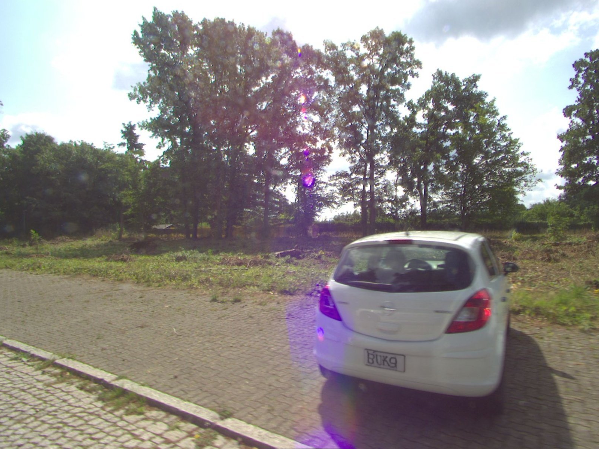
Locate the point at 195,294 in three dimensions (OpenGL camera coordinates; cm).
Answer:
(-246, -161, -879)

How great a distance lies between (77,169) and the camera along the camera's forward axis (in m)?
59.1

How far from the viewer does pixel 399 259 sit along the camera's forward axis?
13.5 ft

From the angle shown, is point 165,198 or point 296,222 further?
point 165,198

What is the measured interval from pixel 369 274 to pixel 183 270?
402 inches

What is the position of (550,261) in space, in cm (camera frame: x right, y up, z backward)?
(1279, -181, -1831)

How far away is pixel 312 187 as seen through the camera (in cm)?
4586

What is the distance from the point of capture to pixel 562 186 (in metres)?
44.9

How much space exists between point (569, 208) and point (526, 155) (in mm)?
16074

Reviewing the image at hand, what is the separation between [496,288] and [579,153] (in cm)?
4986

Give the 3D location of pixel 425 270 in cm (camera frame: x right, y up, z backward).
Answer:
(181, -63, -518)

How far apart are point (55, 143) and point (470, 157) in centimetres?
7257

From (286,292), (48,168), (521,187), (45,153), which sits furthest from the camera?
(45,153)

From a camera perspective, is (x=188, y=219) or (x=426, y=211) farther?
(x=188, y=219)

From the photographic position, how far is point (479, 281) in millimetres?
2921

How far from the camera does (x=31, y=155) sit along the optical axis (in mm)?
68906

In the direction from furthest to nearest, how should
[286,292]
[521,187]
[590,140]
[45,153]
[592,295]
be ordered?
[45,153] → [590,140] → [521,187] → [286,292] → [592,295]

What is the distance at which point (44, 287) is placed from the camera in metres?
10.6

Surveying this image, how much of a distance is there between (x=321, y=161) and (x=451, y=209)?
17282 mm

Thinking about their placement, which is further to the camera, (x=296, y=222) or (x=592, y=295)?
(x=296, y=222)

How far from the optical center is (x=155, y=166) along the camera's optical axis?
5339cm

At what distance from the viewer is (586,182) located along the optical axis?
4373cm

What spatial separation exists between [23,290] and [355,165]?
40036mm
